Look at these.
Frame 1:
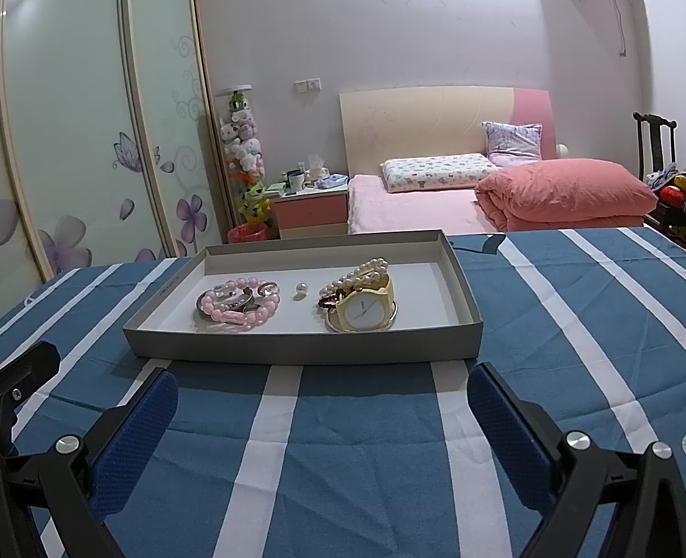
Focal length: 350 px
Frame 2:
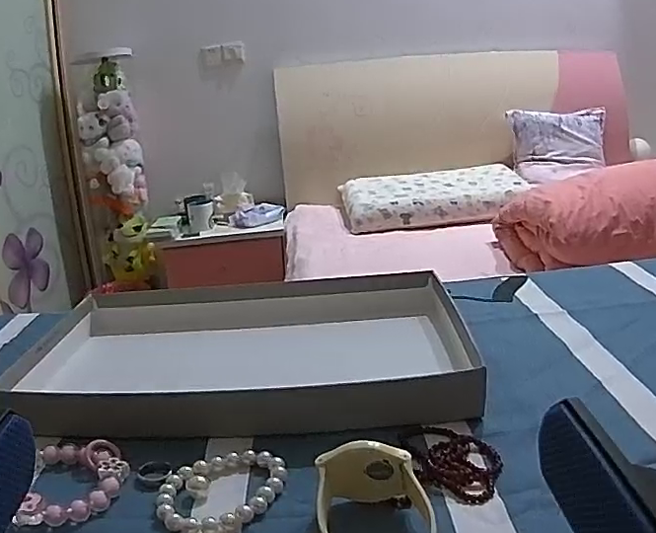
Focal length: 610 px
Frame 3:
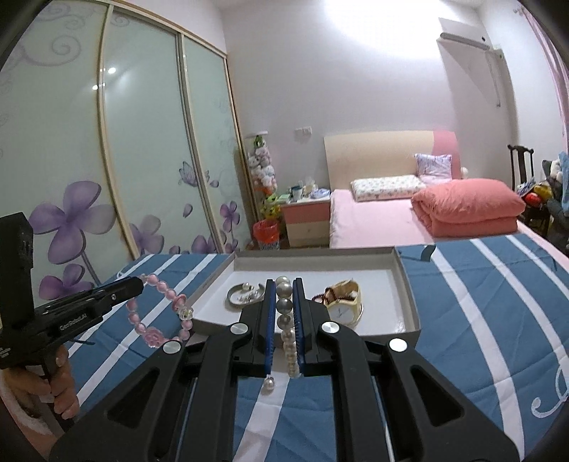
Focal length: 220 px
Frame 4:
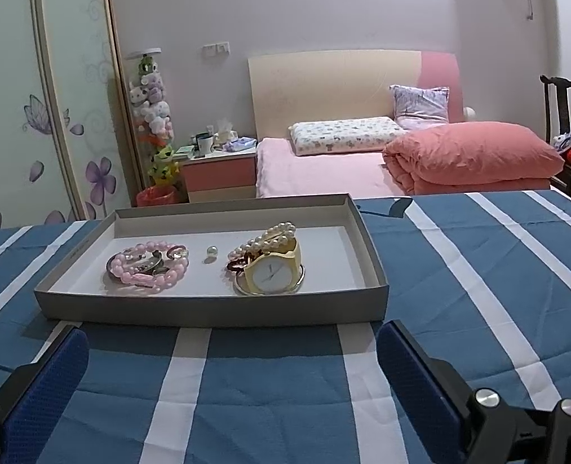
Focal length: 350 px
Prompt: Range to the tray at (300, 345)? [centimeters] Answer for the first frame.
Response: 27.0

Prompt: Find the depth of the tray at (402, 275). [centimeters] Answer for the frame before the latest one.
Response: 30.0

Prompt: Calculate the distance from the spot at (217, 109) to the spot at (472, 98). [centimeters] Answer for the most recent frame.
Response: 188.8

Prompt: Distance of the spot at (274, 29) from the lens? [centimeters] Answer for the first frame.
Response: 185.1

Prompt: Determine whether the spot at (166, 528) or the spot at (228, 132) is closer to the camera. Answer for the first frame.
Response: spot at (166, 528)

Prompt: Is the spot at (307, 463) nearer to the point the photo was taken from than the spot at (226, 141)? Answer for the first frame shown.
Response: Yes.

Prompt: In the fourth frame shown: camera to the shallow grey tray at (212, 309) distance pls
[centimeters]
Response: 26.8

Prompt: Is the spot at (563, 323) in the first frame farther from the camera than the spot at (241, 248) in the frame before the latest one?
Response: No.

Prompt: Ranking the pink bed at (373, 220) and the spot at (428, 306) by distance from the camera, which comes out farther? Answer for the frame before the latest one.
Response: pink bed at (373, 220)

